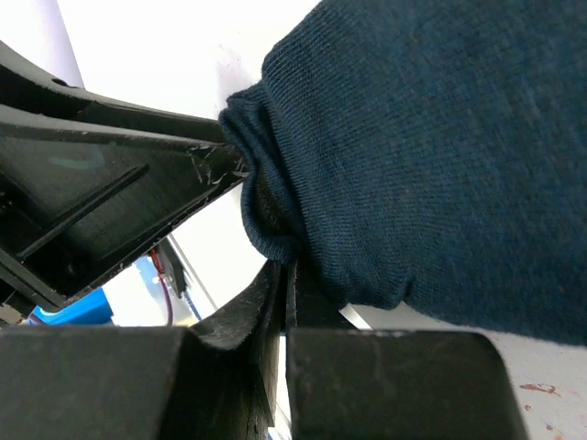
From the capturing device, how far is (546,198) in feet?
0.21

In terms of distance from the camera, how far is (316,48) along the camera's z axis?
0.09 m

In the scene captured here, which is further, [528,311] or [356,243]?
[356,243]

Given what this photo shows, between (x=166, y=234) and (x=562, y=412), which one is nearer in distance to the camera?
(x=562, y=412)

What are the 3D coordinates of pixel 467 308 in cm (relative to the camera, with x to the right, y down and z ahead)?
(4.0, 2.2, 8.6)

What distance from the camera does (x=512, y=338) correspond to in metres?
0.09

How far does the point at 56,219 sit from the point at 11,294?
1.10 inches

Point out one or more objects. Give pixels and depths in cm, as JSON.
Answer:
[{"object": "navy sock", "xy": [431, 156], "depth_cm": 8.1}]

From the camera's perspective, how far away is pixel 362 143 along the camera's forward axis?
3.77 inches

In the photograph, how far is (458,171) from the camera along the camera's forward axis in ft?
0.25

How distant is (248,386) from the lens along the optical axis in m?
0.06

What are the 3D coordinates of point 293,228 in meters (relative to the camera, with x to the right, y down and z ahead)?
(-0.003, 0.004, 0.133)

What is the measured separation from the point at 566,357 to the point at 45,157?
0.15 m

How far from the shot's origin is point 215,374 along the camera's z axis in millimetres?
48

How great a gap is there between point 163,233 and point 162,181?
0.02 meters

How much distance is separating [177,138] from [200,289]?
268 millimetres

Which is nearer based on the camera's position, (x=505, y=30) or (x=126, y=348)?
(x=126, y=348)

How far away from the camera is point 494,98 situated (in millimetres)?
66
